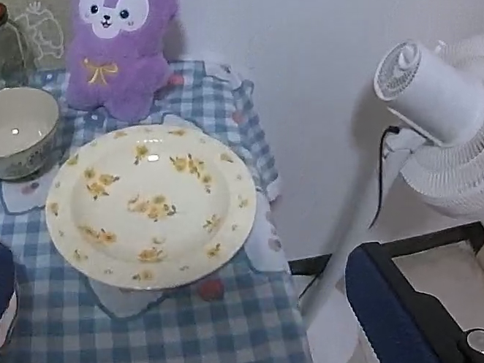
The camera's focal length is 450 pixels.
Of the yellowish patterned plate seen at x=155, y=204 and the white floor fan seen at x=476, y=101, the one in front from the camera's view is the yellowish patterned plate.
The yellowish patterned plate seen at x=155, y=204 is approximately 20.4 centimetres in width.
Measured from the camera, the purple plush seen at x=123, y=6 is 51.6 centimetres away.
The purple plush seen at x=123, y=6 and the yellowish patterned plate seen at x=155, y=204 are 23.2 centimetres apart.
